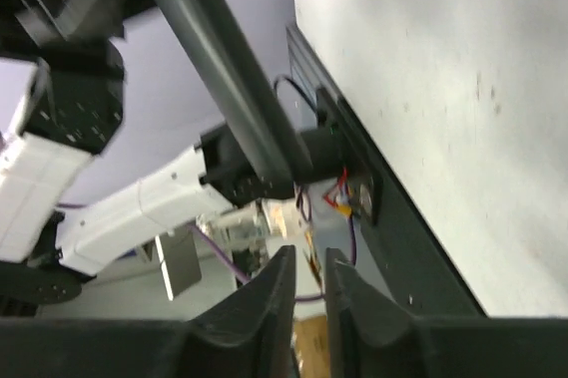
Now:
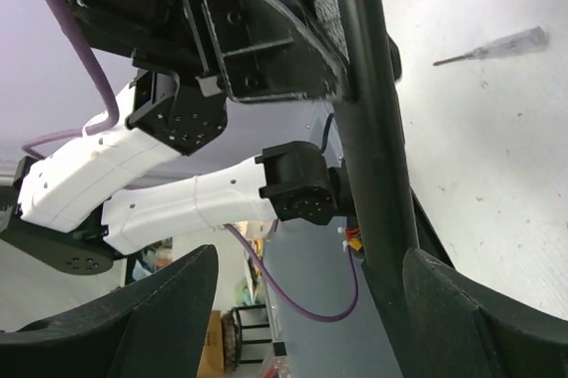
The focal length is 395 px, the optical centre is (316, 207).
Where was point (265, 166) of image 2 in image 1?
[204, 152]
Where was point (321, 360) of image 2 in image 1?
hidden
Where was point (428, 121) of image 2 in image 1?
[351, 41]
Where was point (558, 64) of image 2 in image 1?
out of view
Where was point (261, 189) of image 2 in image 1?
[201, 177]
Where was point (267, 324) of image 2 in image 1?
hidden
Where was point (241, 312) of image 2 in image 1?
hidden
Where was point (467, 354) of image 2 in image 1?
on the gripper
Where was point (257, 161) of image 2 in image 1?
[196, 149]
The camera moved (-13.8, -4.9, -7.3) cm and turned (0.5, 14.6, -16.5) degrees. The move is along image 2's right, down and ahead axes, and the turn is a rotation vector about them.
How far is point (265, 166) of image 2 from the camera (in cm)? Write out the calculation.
Same point in image 1: (204, 152)
Lens distortion: small
Without the rotation = (204, 152) rotated by (-0.5, -14.6, 16.5) degrees = (109, 102)
Disparity in x = 109 - 265 = -156 px
Pixels from centre = 109 - 316 = -207 px
Depth = (focal length * move right - pixels from centre * move ahead) / disparity = (395 * (-13.8) - (-207) * (-7.3)) / (-156) = (-5451 - 1511.1) / (-156) = -6962.1 / (-156) = 44.6 cm
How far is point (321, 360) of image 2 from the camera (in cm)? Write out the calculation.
Same point in image 1: hidden, so can't triangulate
Depth by eye ≈ 65.6 cm
